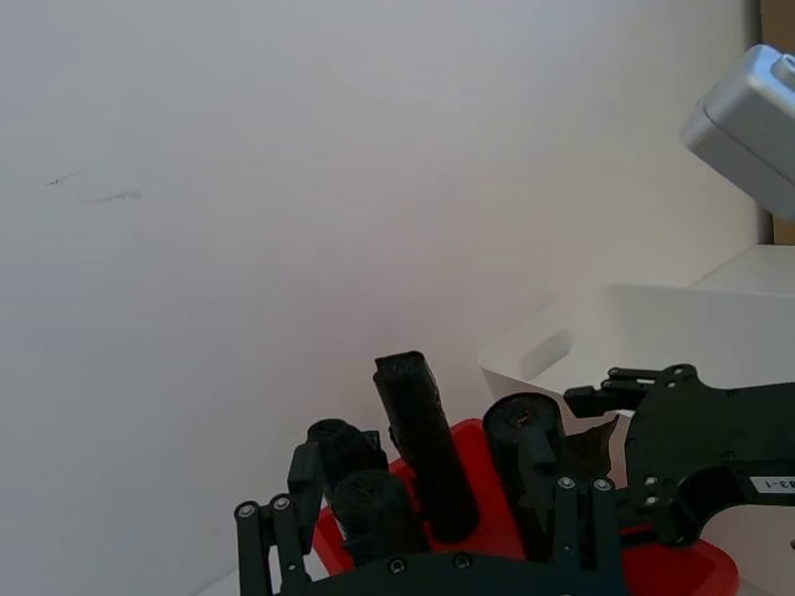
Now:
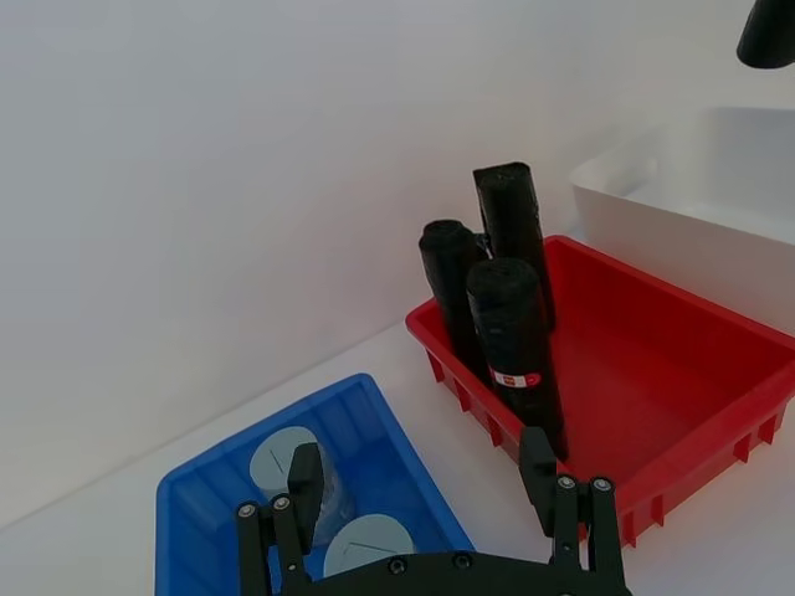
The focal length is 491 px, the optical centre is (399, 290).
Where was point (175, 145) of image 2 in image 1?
[59, 350]
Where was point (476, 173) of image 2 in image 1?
[378, 361]
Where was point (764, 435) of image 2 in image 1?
out of view
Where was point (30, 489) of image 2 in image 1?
out of view
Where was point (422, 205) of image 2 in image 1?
[335, 393]
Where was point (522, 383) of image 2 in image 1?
out of view
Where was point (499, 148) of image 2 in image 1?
[412, 331]
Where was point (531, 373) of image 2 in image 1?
out of view
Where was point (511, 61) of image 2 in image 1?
[414, 251]
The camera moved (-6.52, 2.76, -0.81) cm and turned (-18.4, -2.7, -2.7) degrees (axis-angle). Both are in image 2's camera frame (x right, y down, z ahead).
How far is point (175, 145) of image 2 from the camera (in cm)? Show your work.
Same point in image 1: (59, 350)
Lens distortion: small
With the camera's turn undone = (59, 350) rotated by (18.4, 2.7, 2.7) degrees = (88, 176)
Disparity in x = 88 − 175 = -87 px
Pixels from centre = 88 − 399 = -311 px
Depth = (focal length × move right − pixels from centre × move ahead) ÷ disparity = (491 × (-6.52) − (-311) × (-0.81)) ÷ (-87) = (-3201.32 − 251.91) ÷ (-87) = -3453.23 ÷ (-87) = 39.7 cm
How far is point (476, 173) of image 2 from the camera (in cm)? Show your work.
Same point in image 1: (378, 361)
Lens distortion: small
With the camera's turn undone = (378, 361) rotated by (18.4, 2.7, 2.7) degrees = (402, 201)
Disparity in x = 402 − 476 = -74 px
Pixels from centre = 402 − 399 = 3 px
Depth = (focal length × move right − pixels from centre × move ahead) ÷ disparity = (491 × (-6.52) − 3 × (-0.81)) ÷ (-74) = (-3201.32 − (-2.43)) ÷ (-74) = -3198.89 ÷ (-74) = 43.2 cm
